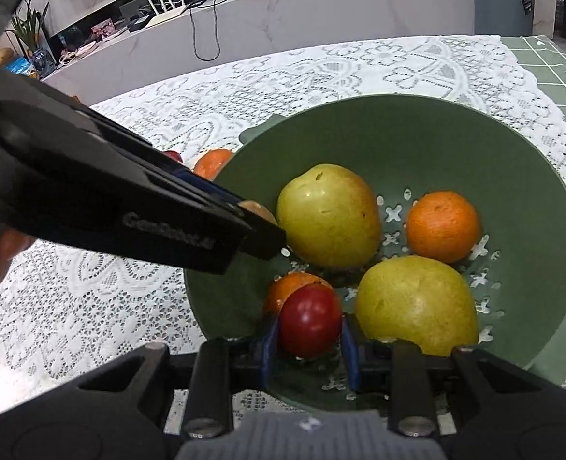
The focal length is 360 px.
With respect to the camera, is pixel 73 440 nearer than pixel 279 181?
Yes

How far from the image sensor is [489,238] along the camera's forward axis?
21.4 centimetres

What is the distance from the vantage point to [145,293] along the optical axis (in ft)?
0.918

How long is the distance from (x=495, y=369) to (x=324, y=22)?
5.219ft

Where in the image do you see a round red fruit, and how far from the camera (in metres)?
(310, 320), 0.138 metres

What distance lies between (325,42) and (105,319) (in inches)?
59.18

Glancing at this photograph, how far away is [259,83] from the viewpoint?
0.459m

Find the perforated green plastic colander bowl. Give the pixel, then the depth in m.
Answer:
(413, 134), 0.228 m

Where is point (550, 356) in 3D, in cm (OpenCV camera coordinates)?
(9.6, 4.6, 9.9)

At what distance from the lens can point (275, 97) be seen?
1.385 ft

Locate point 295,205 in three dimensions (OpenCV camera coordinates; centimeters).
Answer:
(0.7, -1.5, 21.6)

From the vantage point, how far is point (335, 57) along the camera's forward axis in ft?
1.507

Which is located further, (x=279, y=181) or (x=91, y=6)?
(x=91, y=6)

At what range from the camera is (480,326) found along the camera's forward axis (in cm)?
18.7

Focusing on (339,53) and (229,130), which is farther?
(339,53)

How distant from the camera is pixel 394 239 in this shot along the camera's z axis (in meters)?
0.248

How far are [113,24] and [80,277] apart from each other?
2027mm

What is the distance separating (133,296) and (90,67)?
187.2 cm

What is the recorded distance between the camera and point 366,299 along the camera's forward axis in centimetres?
17.1
